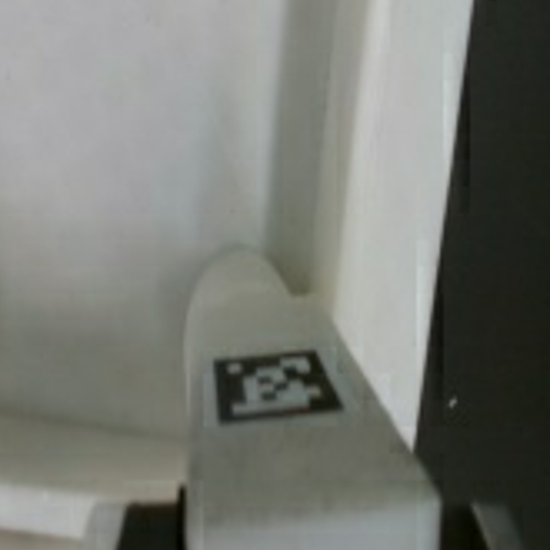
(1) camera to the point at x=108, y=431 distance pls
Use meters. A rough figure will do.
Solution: around 0.16 meters
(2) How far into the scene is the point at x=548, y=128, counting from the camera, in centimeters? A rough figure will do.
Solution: around 17 centimeters
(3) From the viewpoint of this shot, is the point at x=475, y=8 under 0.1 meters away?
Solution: nope
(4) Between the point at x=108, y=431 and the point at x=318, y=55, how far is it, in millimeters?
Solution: around 88 millimeters
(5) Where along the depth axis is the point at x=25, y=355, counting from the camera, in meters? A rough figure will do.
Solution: around 0.15 meters
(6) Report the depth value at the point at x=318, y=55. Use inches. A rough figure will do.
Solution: around 6 inches
